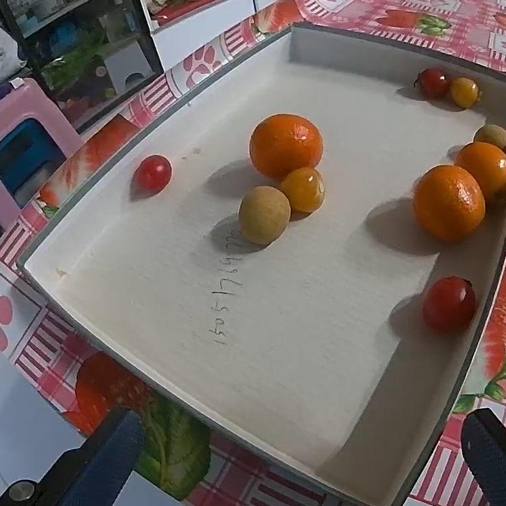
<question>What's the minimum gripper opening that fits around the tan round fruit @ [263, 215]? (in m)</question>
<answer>0.024 meters.</answer>
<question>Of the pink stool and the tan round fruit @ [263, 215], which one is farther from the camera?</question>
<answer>The pink stool.</answer>
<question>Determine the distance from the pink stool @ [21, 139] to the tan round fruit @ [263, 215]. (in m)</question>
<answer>0.997 meters.</answer>
